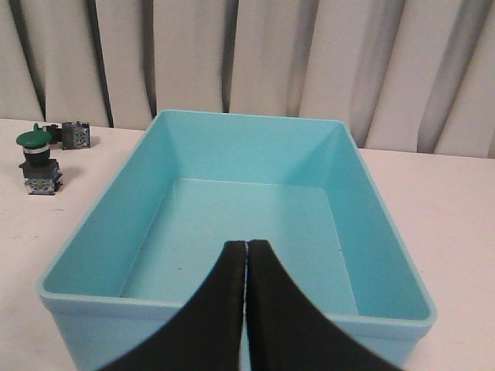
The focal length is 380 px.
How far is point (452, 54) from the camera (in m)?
0.569
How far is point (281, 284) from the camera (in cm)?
8.6
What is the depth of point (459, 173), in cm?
60.0
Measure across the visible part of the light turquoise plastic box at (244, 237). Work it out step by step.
True size ≈ 23.6 cm
Edge pixels: (68, 241), (398, 235)
Size in the image = √((398 − 68)² + (241 − 235)²) = 330 px
